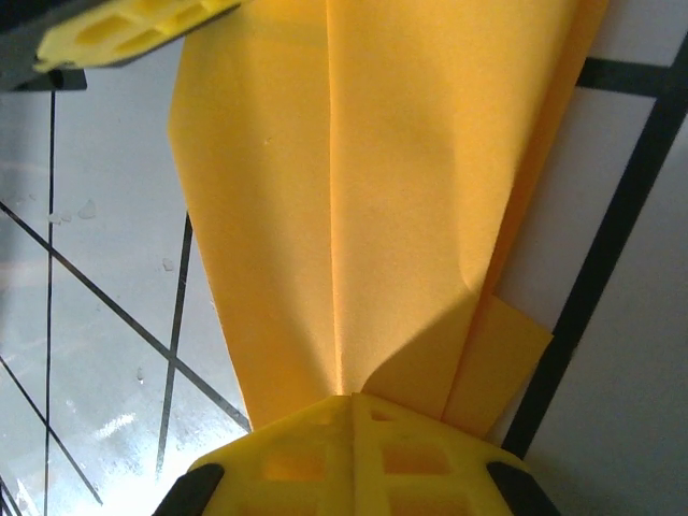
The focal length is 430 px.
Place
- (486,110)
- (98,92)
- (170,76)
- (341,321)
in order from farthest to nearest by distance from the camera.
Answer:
1. (98,92)
2. (170,76)
3. (341,321)
4. (486,110)

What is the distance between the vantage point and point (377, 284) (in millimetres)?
80

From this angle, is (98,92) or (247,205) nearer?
(247,205)

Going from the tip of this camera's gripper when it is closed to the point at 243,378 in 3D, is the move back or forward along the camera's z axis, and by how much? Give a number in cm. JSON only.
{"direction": "forward", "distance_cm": 1.7}

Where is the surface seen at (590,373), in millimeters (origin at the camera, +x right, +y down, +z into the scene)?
(37, 16, 62)

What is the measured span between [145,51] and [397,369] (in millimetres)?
90

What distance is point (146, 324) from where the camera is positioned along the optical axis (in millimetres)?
140

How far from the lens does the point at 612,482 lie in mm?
63

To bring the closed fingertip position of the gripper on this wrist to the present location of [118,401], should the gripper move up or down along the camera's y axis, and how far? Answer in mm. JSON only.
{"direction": "down", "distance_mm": 19}

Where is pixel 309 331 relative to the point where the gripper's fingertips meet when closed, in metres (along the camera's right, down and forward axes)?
(-0.010, -0.019, 0.002)

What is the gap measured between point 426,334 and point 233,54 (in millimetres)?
74

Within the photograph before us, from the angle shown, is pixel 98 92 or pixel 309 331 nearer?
pixel 309 331

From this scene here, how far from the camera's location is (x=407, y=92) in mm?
70

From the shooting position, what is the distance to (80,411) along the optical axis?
0.186 metres

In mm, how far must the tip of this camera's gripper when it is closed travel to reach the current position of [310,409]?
15

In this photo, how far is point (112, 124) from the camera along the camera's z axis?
13.5 centimetres

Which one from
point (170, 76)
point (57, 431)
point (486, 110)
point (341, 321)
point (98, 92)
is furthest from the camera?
point (57, 431)

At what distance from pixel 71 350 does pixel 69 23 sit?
6.16 inches

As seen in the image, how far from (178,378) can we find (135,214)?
5.4 centimetres

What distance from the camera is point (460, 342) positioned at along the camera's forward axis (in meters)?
0.072

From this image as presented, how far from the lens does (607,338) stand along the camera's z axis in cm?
6.1

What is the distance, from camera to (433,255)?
73 mm

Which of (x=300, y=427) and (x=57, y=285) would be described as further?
(x=57, y=285)

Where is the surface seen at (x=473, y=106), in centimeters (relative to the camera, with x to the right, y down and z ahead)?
(2.0, -2.4, 6.4)

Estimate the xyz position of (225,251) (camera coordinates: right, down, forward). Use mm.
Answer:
(-30, -3, 107)

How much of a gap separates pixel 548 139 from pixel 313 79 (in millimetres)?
46

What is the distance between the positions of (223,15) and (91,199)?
91mm
